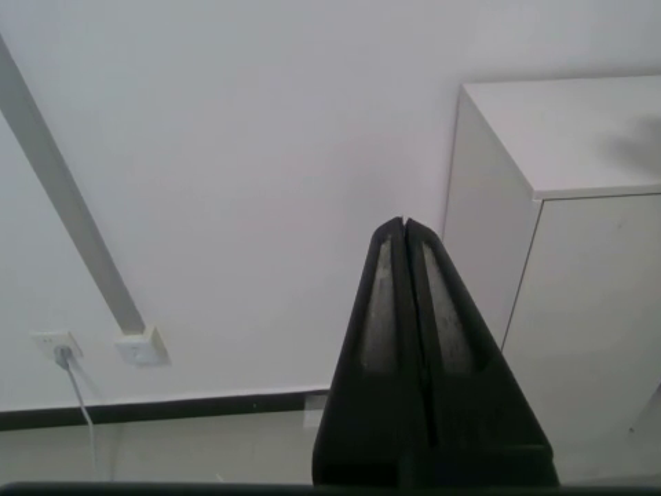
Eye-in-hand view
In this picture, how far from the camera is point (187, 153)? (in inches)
25.5
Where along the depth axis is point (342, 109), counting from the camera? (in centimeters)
61.0
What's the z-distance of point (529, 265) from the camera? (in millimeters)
400
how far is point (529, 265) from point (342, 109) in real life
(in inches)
13.1
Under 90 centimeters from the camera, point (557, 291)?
yes
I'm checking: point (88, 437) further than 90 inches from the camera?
no
